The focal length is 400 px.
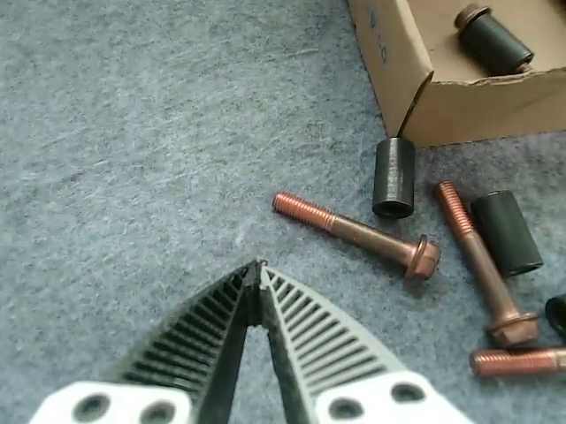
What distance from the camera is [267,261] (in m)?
0.175

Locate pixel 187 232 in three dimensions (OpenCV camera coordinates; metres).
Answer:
(-0.044, 0.010, 0.182)

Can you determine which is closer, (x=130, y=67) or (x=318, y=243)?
(x=318, y=243)

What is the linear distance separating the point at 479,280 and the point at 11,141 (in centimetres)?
23.3

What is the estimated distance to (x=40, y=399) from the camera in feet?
0.502

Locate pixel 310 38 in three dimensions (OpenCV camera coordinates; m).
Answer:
(0.016, -0.101, 0.233)

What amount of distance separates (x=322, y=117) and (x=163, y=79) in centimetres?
9.1

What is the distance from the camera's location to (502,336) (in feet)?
0.494

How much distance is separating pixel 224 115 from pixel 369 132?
7.6cm

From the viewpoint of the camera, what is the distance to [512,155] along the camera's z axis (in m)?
0.197

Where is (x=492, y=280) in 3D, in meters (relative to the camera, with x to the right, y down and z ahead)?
(0.084, 0.028, 0.161)

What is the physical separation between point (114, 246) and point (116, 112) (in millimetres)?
77

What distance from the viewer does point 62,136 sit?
20.7 centimetres

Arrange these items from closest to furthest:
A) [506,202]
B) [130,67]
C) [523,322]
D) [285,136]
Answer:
[523,322], [506,202], [285,136], [130,67]

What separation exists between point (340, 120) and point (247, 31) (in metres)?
0.084

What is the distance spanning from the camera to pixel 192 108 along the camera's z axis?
0.213 metres

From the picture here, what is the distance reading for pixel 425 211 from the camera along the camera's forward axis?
0.185 meters

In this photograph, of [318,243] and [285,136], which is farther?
[285,136]

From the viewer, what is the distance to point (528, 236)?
0.537ft

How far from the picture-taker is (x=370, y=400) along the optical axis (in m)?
0.073

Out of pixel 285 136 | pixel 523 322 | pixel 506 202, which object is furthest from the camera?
pixel 285 136

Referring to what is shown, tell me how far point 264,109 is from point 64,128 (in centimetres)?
10.5

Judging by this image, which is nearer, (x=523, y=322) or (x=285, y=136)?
(x=523, y=322)
